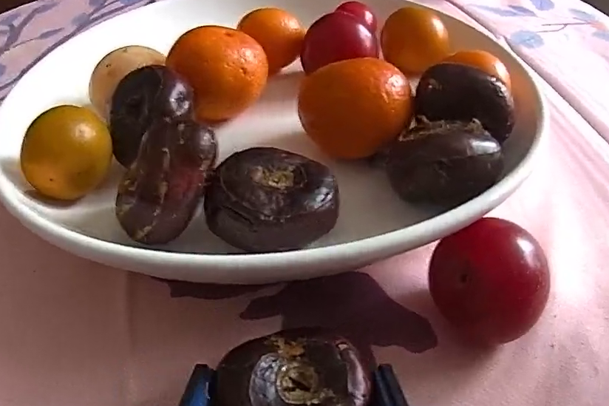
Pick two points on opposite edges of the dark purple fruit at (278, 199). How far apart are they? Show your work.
True span: about 4.1 cm
Opposite edges: (204, 199), (338, 199)
Apparent span = 338 - 204 = 134 px
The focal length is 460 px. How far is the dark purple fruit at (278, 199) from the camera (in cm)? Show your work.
Depth = focal length * true span / apparent span = 460 * 4.1 / 134 = 14.1 cm
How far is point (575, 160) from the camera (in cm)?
19.5
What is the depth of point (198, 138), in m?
0.13
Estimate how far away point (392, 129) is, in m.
0.16
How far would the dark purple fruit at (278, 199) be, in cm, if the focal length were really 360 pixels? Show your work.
Depth = focal length * true span / apparent span = 360 * 4.1 / 134 = 11.0 cm
